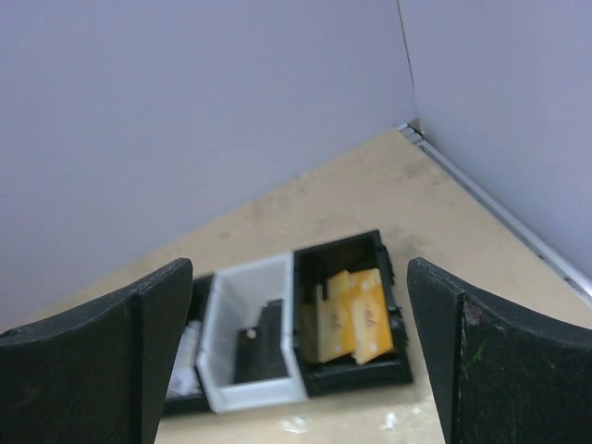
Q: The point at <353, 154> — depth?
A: about 73.3 cm
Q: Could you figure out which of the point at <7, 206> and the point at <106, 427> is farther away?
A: the point at <7, 206>
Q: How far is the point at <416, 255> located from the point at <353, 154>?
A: about 29.4 cm
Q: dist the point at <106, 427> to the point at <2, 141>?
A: about 68.9 cm
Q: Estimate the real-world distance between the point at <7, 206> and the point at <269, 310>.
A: about 52.3 cm
